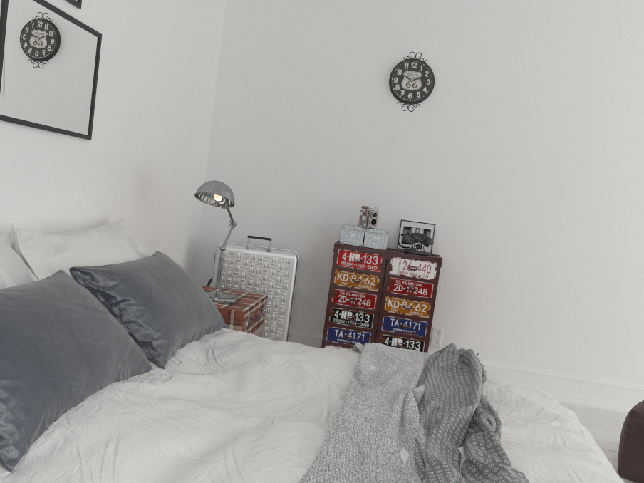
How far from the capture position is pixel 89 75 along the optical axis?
2861mm

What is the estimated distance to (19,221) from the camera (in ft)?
8.17

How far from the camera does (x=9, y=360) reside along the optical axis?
4.93 ft

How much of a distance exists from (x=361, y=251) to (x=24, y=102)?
8.31 ft

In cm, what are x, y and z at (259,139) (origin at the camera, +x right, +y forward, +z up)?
(-47, 475, 77)

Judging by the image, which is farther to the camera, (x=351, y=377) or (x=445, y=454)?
(x=351, y=377)

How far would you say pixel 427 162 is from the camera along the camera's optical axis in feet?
15.2

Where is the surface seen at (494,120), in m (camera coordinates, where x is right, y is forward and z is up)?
(1.23, 4.55, 0.87)

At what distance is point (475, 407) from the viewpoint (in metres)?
2.12

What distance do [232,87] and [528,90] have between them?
216 centimetres

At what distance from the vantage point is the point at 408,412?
2055 millimetres

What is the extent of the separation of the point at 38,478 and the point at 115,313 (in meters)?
0.97

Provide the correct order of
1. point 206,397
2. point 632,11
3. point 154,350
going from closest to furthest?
point 206,397
point 154,350
point 632,11

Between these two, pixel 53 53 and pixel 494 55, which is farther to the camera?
pixel 494 55

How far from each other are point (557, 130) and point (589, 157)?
30 centimetres

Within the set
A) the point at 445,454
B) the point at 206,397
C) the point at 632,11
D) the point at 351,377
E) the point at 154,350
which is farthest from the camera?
the point at 632,11

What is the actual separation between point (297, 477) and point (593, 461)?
1.05 m

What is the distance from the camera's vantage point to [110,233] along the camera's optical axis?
2.80 m

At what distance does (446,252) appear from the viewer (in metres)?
4.64

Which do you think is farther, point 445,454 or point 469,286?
point 469,286

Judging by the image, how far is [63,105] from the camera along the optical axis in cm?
268

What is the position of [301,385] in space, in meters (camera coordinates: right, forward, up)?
(-0.08, 2.35, -0.54)

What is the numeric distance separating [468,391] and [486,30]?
9.87 ft
